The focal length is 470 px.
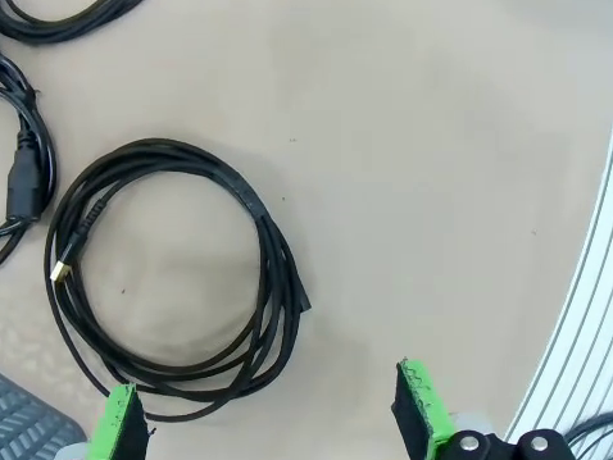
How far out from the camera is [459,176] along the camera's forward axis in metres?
0.298

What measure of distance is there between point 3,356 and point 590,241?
0.579 metres

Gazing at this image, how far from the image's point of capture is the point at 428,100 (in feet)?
0.975

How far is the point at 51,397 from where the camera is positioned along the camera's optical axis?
0.281 metres

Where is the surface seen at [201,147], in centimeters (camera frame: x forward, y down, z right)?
(28.8, -5.3, -6.6)

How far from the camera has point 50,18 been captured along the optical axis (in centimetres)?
28.1

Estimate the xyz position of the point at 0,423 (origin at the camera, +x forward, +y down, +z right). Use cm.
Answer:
(22.5, 12.0, -18.7)

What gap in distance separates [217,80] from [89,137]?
95mm

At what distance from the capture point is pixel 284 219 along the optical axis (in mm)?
291

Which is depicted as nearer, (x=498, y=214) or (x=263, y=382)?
(x=263, y=382)

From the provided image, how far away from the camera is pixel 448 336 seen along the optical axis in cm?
29.8

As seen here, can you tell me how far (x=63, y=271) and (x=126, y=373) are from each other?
81 mm

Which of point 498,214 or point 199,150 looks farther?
point 498,214

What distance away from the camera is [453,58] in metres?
0.298

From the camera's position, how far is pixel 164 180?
287 mm

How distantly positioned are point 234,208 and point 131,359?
0.119 metres

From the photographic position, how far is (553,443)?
8.8 cm

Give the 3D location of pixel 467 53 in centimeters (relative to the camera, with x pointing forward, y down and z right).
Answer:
(29.9, -12.4, 11.5)

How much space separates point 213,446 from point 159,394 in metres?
0.052
